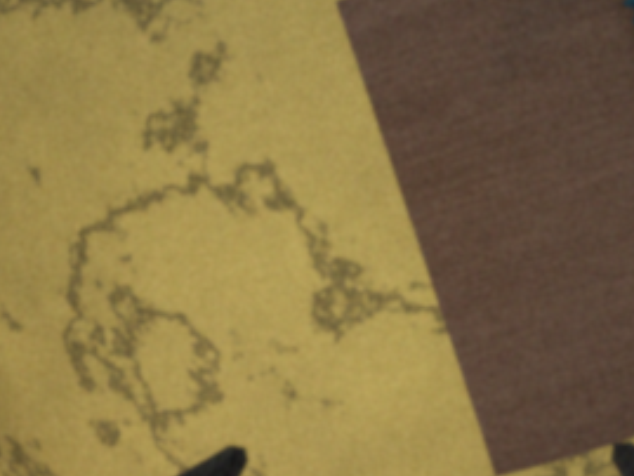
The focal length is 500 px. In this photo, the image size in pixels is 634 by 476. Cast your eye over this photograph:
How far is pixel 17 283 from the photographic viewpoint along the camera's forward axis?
0.274 m

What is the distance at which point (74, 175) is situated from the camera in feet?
0.801

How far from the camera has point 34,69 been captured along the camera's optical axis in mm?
239

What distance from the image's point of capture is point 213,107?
21.5cm

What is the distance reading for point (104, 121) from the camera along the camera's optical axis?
23.2 centimetres

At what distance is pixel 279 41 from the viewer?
7.93 inches

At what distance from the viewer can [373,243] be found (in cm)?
21.0

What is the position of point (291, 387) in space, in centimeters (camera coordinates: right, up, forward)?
(-1.4, -7.3, 23.6)

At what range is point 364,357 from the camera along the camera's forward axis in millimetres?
222

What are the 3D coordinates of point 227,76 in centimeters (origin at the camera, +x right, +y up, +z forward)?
(-4.1, 7.1, 21.1)

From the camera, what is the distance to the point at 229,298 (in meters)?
0.234
